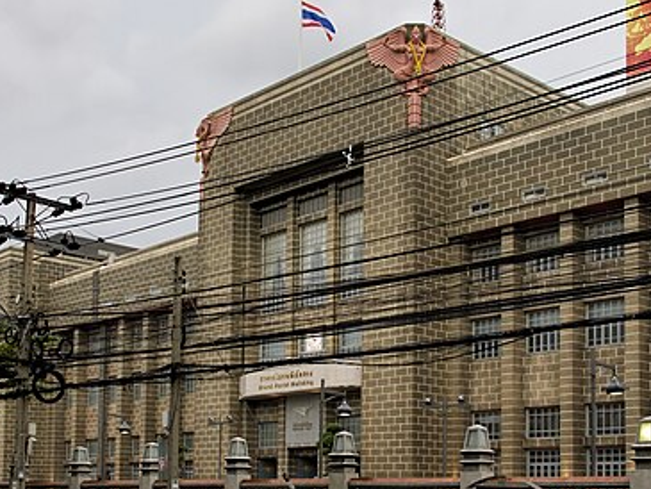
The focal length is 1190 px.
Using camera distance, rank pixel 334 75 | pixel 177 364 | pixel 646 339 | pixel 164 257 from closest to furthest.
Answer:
1. pixel 177 364
2. pixel 646 339
3. pixel 334 75
4. pixel 164 257

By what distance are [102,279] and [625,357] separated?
4005 cm

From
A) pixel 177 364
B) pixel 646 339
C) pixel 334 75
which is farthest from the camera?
pixel 334 75

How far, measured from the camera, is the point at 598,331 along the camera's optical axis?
47.1 meters

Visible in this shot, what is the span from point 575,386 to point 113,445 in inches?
1397

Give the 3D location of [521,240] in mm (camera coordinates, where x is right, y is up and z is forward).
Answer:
(8070, 178, 49082)

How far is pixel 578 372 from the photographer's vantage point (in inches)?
1850

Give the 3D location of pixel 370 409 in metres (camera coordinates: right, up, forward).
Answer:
(1.92, -7.10, 50.89)

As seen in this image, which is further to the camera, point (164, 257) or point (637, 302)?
point (164, 257)

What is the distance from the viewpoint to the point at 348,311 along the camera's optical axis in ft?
174

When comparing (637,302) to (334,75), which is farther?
(334,75)

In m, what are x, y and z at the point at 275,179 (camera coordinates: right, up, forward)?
(-2.42, 3.15, 57.51)

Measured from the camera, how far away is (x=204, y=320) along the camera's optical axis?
59580mm

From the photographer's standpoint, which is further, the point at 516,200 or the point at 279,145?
the point at 279,145

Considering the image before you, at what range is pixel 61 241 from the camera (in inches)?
1280

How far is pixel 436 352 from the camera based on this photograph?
166 ft

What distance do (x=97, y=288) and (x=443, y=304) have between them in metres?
31.9

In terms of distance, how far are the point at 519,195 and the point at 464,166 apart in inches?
146

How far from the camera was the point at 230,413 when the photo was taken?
58054mm

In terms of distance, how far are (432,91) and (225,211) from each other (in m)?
14.2

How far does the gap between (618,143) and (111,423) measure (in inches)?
1542

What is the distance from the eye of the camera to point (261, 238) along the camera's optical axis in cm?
6000

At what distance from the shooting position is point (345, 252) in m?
54.3
